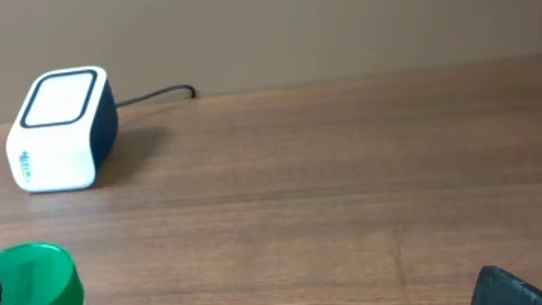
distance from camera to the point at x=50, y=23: 58.7 centimetres
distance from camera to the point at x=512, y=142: 45.8 centimetres
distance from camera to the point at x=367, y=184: 43.1 centimetres
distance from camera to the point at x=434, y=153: 45.9 centimetres
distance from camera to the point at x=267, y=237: 38.9 centimetres
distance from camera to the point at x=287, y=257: 36.7 centimetres
